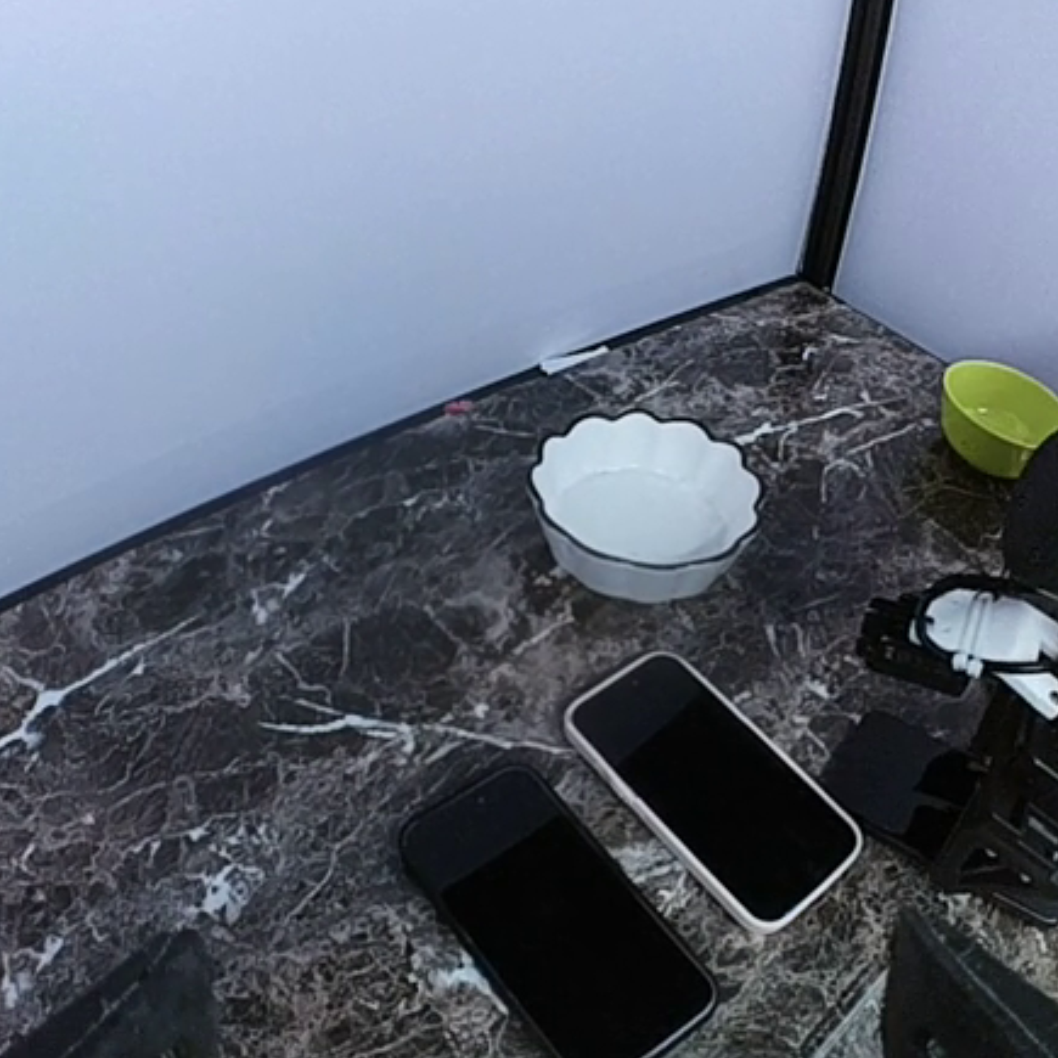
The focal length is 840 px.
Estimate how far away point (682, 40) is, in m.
0.563
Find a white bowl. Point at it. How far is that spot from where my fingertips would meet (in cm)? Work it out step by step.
Where the fingertips would meet: at (552, 983), depth ≈ 9.2 cm
White bowl: at (645, 502), depth ≈ 52.1 cm
Forward = object depth - fingertip depth = 52.1 - 9.2 = 42.9 cm
Right of the fingertips ≈ 6.8 cm
Down from the fingertips ≈ -7.9 cm
Total distance = sqrt(forward^2 + right^2 + down^2) = sqrt(42.9^2 + 6.8^2 + (-7.9)^2) = 44.1 cm
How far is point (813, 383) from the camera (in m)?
0.651
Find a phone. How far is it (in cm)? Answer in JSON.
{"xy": [548, 915], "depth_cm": 33.5}
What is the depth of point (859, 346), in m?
0.699
